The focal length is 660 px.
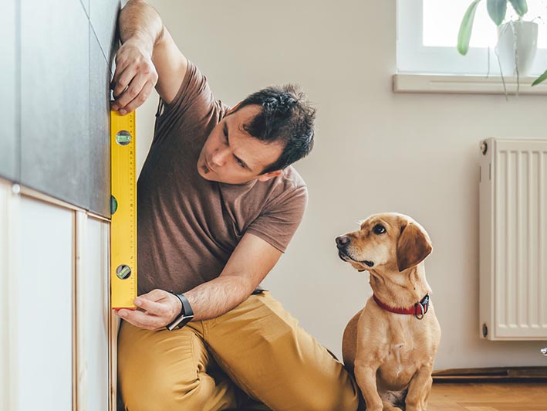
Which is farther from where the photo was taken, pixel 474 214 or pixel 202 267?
pixel 474 214

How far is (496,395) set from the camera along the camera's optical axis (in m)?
2.07

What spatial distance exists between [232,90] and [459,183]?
849 mm

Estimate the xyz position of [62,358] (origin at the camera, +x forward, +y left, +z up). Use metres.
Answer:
(0.75, 0.24, -0.17)

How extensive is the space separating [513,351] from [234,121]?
4.66 feet

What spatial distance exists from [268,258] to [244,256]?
0.07 metres

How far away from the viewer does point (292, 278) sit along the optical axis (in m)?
2.22

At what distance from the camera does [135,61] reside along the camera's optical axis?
1.13 metres

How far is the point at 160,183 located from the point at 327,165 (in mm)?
815

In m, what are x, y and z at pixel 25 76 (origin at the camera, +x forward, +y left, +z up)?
(0.49, 0.19, 0.10)

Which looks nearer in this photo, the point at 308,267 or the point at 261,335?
the point at 261,335

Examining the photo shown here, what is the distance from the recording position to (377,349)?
160 centimetres

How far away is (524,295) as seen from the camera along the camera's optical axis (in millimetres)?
2221

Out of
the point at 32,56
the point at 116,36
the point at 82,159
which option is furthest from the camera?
the point at 116,36

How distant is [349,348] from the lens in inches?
68.7

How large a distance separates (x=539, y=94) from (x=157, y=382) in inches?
66.7

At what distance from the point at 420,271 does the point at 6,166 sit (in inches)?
52.0

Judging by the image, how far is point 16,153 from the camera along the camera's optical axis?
47 cm

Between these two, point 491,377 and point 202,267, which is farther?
point 491,377

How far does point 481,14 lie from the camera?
2.43m

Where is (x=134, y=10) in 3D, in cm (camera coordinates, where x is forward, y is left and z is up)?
(131, 28, 39)

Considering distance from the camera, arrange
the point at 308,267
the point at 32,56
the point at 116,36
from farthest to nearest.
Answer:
the point at 308,267, the point at 116,36, the point at 32,56

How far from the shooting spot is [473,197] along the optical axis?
231cm
